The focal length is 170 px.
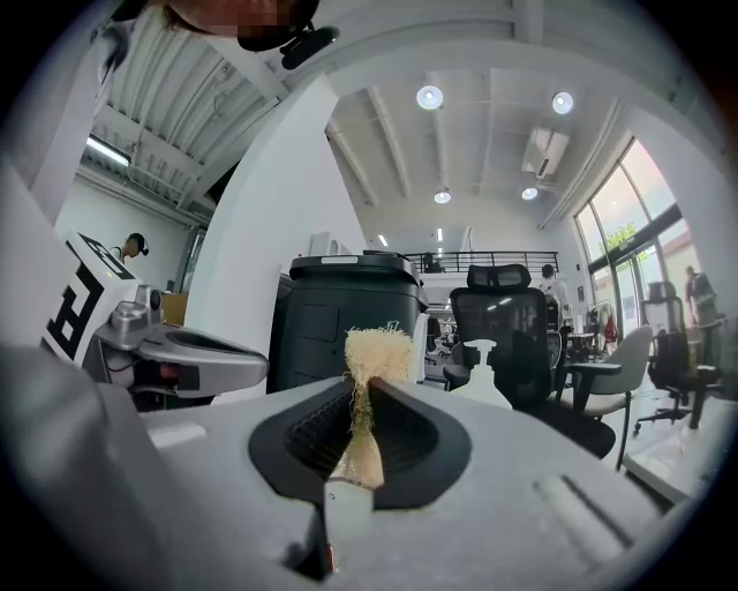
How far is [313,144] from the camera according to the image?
71.2 cm

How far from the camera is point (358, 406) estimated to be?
9.6 cm

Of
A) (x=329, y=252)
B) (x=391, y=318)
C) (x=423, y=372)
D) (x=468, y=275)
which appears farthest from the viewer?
(x=329, y=252)

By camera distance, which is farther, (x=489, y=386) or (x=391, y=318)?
(x=391, y=318)

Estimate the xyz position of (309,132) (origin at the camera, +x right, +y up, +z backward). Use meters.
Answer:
(-0.289, 0.800, -0.675)

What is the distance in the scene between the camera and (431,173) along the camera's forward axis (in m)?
4.669

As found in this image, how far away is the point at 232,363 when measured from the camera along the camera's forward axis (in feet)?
0.325

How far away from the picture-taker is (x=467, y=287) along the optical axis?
0.856 m

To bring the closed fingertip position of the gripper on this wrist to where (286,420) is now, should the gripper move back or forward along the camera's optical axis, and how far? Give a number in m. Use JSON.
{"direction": "back", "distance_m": 0.056}

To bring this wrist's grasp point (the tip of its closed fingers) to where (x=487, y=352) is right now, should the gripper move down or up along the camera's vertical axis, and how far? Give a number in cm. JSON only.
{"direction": "down", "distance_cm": 4.3}

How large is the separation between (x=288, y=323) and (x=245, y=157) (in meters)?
0.727

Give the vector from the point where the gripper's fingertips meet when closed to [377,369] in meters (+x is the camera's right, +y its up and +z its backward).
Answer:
(0.014, 0.002, 0.001)

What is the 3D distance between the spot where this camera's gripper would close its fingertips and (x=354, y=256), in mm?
469

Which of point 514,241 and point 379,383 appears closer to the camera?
point 379,383

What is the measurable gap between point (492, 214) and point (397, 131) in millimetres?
4027

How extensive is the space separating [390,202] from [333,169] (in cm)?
391.4

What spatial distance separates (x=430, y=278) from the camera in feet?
18.137

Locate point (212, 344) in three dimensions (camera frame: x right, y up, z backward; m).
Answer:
(-0.158, -0.056, -0.139)

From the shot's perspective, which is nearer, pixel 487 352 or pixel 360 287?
pixel 487 352

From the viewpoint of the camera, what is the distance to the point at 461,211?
17.096 ft

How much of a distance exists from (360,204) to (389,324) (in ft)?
21.617

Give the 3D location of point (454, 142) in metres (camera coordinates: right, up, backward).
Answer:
(2.335, 3.917, -3.482)

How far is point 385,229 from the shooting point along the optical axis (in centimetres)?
638.4

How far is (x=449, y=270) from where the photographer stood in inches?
218.94

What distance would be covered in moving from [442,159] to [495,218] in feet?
8.765

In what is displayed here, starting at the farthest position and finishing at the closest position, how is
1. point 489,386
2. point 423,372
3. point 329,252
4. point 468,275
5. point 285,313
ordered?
point 329,252, point 468,275, point 285,313, point 423,372, point 489,386

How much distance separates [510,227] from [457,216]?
1.889 meters
